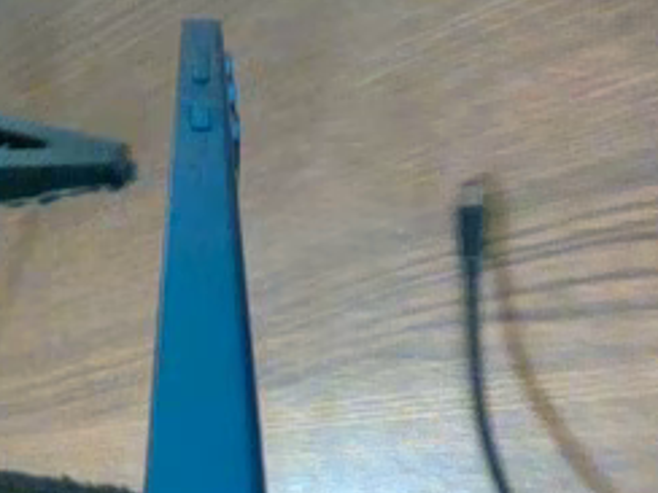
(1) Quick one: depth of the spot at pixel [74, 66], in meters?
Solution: approximately 0.436 meters
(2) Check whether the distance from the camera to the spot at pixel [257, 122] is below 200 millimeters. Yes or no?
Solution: no
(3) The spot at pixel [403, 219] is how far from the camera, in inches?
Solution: approximately 13.1 inches
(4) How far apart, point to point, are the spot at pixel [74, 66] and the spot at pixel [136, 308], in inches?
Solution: approximately 5.1 inches
